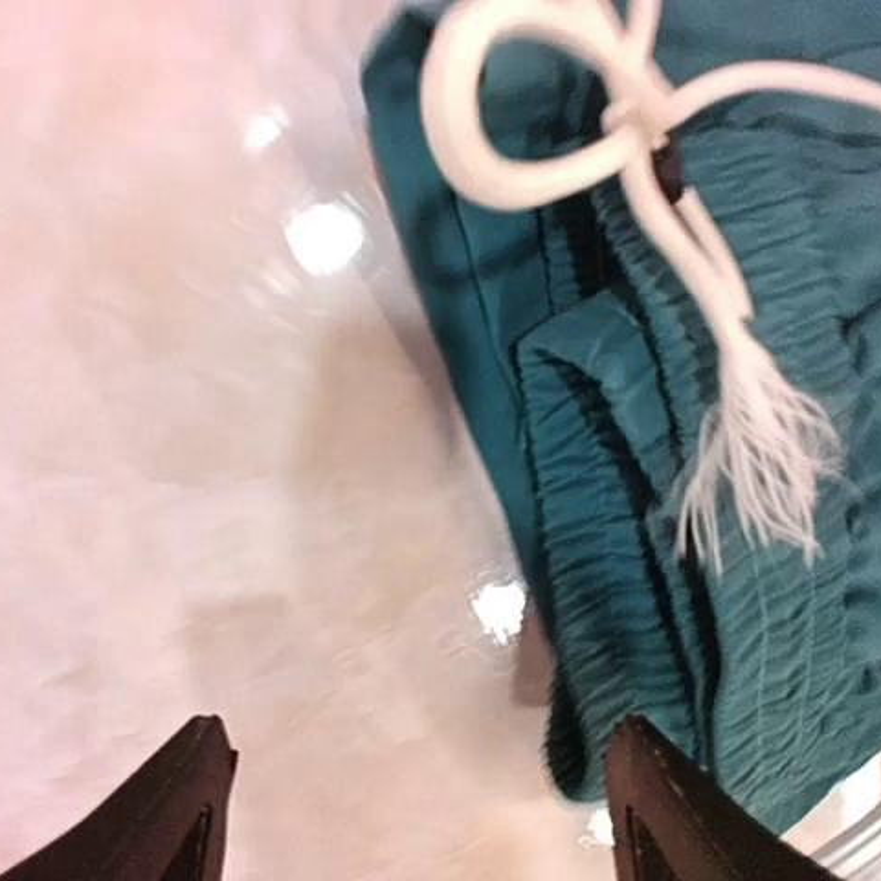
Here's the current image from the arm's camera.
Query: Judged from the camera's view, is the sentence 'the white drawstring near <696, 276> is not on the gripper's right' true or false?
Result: False
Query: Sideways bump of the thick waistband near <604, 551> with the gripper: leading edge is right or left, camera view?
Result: Right
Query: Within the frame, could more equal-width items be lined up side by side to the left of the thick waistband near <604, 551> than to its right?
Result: Yes
